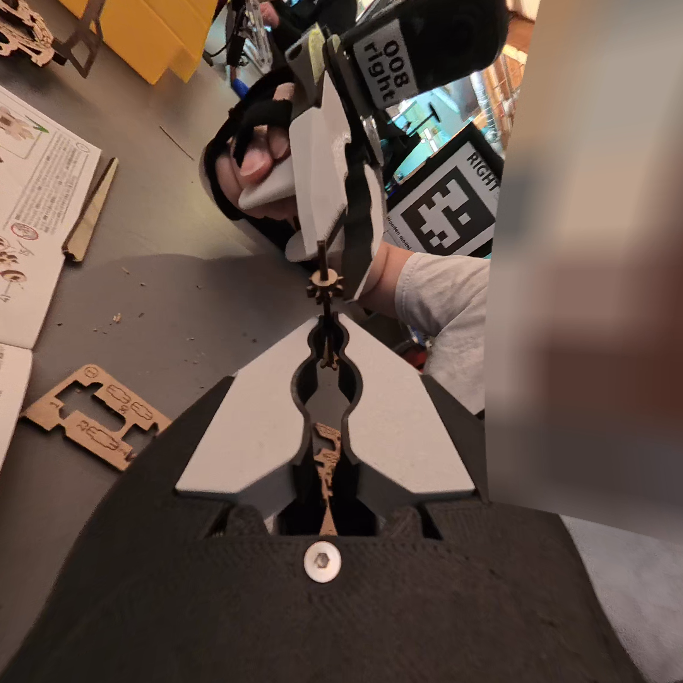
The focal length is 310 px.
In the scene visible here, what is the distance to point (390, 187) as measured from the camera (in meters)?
2.46

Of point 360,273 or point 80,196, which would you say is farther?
point 80,196

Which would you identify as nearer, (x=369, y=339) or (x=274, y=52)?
(x=369, y=339)

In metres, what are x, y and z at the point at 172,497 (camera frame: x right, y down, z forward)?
(-0.034, 0.032, 0.062)

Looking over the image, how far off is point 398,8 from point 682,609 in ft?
1.31

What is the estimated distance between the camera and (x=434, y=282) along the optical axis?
41.2 cm

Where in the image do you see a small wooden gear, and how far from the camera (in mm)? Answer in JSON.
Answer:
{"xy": [324, 283], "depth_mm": 118}

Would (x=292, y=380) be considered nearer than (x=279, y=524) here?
Yes

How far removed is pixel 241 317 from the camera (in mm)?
225

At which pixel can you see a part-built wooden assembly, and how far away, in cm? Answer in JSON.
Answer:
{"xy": [5, 33], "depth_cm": 16.5}

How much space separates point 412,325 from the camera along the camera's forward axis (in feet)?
1.55

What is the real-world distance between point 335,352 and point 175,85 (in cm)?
40.4

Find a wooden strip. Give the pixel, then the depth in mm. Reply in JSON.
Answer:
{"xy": [88, 215], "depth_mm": 160}

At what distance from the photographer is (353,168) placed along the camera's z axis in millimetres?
177

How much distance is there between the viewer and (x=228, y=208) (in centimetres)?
21.9

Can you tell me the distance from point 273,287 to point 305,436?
23.2 centimetres

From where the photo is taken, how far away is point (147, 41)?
269 mm

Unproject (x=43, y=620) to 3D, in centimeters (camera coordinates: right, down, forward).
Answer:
(-4.5, 4.2, 4.5)

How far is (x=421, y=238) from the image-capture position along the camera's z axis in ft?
2.47

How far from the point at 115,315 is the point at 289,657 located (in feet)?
0.52

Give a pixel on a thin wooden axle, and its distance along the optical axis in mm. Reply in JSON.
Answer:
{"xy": [322, 254], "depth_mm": 116}
